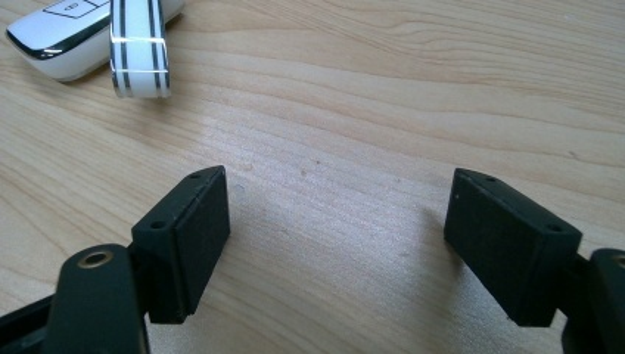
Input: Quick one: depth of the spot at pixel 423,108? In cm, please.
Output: 12.9 cm.
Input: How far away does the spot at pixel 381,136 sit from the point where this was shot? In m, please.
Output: 0.123 m.
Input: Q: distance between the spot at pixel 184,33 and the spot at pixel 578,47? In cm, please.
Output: 18.3 cm.
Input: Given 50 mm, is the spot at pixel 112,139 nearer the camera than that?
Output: No.
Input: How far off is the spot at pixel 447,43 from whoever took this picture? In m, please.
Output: 0.148 m.
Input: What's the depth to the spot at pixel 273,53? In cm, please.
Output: 14.3 cm.
